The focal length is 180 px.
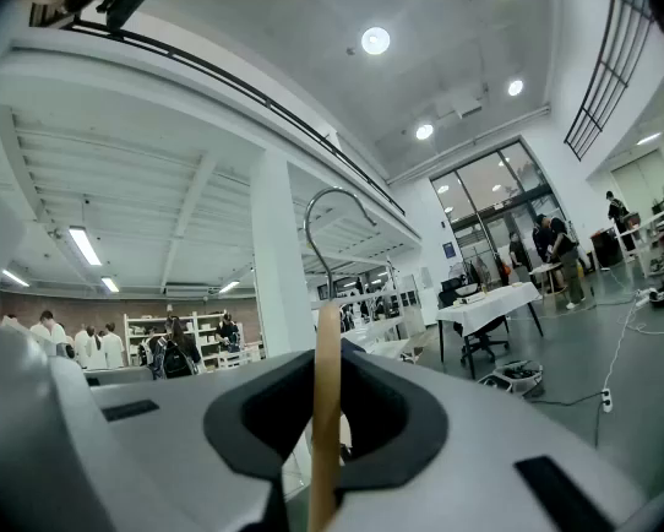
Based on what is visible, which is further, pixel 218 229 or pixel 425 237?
pixel 425 237

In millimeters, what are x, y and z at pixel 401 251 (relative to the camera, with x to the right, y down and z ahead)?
(2126, -431, 5476)

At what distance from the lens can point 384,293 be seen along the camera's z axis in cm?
227.7

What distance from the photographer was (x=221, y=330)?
4.300 meters

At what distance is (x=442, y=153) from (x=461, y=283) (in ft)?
14.097

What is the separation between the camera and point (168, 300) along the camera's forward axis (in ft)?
13.281

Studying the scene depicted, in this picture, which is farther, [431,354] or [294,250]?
[431,354]

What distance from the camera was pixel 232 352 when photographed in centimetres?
423.2

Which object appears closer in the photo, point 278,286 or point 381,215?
point 278,286

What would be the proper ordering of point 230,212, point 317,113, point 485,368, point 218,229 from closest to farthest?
point 485,368 < point 230,212 < point 218,229 < point 317,113

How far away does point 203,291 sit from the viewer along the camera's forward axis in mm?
4565

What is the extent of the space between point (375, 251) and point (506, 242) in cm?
379.7

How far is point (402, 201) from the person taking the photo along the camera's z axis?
5548mm

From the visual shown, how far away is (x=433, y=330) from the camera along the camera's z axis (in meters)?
3.957

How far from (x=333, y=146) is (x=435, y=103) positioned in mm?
3511

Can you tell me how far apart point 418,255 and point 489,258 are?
203.5cm

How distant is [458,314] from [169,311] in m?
6.162

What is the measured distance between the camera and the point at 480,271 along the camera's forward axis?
405.1 cm

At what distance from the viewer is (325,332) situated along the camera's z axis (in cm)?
9.8

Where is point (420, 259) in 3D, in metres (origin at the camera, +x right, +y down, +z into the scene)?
(2.613, -0.193, 5.137)

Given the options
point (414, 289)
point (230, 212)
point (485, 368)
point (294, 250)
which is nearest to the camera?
point (294, 250)

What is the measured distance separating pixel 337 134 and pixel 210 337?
6.424 m

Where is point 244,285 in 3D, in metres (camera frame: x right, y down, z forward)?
(-2.349, 0.515, 4.703)
